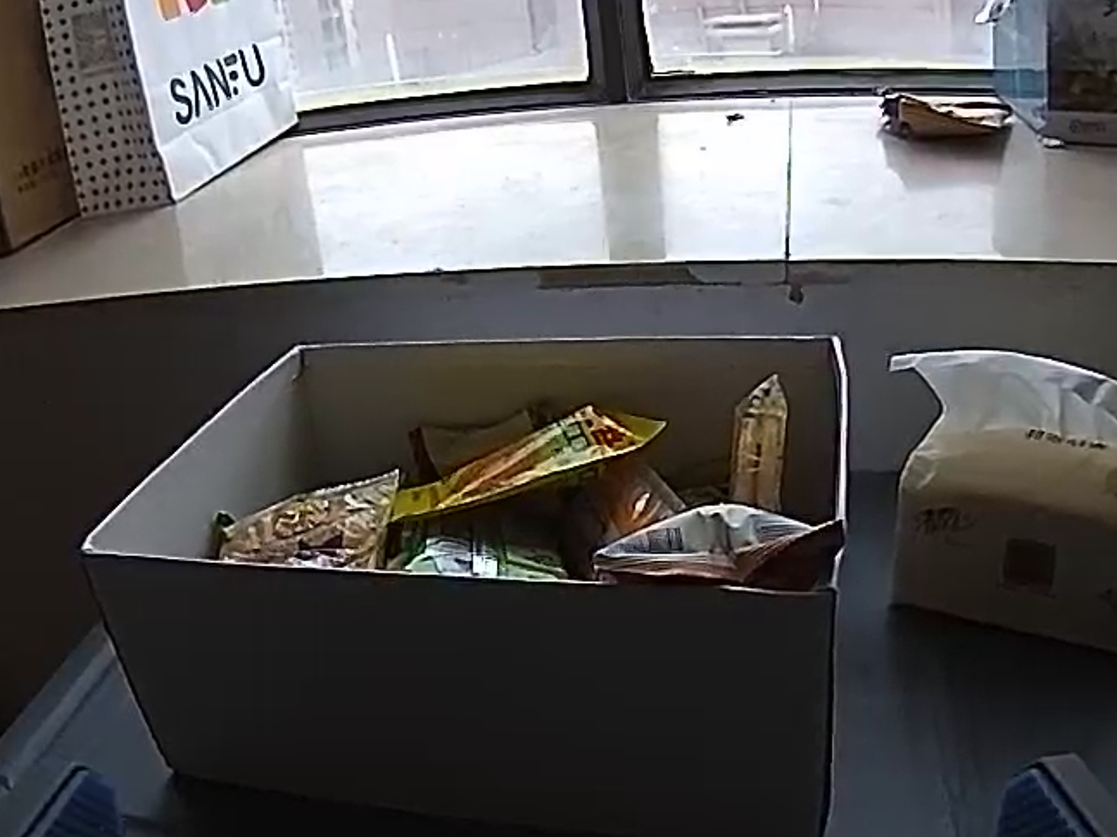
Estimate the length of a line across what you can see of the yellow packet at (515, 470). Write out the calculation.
True size ≈ 12.0 cm
Edge pixels: (401, 522), (634, 418)
Size in the image = √((634 − 401)² + (522 − 418)²) = 255 px
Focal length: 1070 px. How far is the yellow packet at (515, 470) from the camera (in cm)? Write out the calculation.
Distance = focal length × true size / size in the image = 1070 × 12.0 / 255 = 50.4 cm
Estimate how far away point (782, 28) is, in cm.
104.5
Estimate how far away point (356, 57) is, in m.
1.161
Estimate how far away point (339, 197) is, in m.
0.837
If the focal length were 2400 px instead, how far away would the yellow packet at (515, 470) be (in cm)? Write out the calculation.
Distance = focal length × true size / size in the image = 2400 × 12.0 / 255 = 112.9 cm
